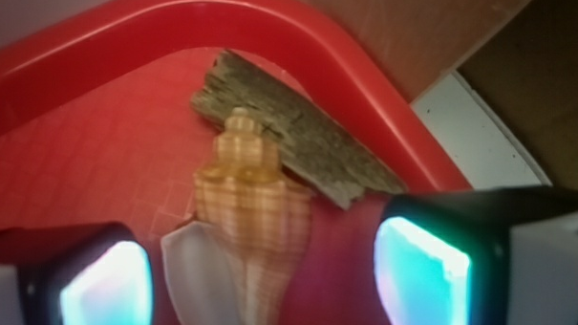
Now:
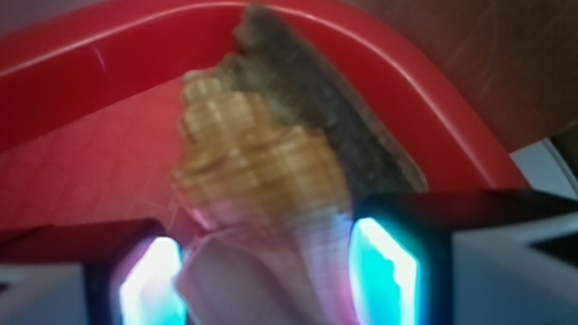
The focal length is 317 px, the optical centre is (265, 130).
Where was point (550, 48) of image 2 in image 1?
[418, 14]
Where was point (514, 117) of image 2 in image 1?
[406, 72]
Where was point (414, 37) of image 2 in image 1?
[337, 16]
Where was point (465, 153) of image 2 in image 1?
[368, 103]
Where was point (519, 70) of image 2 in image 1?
[402, 34]
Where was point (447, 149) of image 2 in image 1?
[356, 101]
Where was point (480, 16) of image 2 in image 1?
out of view
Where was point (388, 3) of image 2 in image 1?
out of view
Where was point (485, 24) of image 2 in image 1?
[376, 1]
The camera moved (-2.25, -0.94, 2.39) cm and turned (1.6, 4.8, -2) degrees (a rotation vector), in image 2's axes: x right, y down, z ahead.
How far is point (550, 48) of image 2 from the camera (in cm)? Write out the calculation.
Same point in image 1: (418, 14)
Lens distortion: too large to triangulate
Depth ~ 5.5 cm
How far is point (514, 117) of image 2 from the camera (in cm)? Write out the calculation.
Same point in image 1: (406, 72)
Lens distortion: too large to triangulate
Depth ~ 6.5 cm
